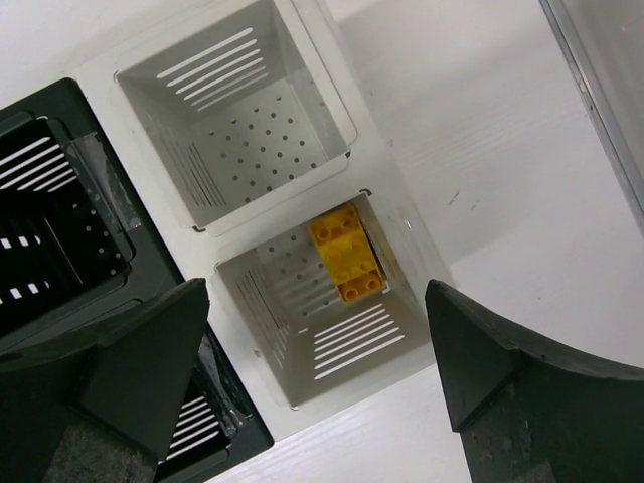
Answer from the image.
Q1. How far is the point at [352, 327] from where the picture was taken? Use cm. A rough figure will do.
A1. 24 centimeters

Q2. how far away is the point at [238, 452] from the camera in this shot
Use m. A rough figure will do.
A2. 0.18 meters

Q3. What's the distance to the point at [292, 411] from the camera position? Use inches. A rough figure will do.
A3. 7 inches

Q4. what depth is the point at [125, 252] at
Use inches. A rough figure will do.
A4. 7 inches

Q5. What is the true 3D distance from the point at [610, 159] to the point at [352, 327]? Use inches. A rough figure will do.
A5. 10 inches

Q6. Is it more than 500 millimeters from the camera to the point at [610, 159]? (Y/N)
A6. N

